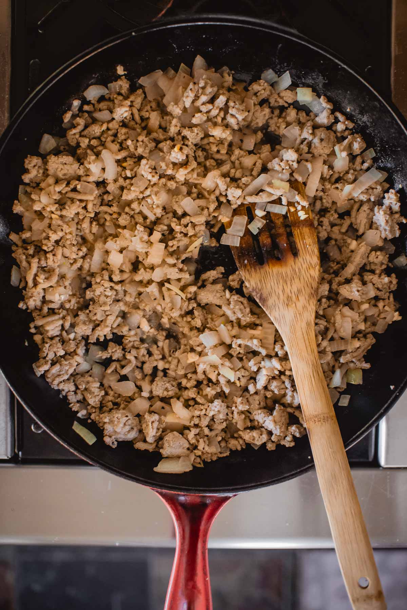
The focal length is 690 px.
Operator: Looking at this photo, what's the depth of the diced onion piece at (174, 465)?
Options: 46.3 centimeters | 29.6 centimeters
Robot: 46.3 centimeters
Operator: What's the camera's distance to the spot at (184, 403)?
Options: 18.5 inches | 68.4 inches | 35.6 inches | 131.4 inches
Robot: 18.5 inches
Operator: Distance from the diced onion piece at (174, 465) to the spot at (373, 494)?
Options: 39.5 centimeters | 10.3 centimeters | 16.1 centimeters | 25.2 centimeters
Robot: 16.1 centimeters
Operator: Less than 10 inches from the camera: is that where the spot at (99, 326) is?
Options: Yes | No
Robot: No
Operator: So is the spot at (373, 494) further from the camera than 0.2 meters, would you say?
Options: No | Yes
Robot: Yes
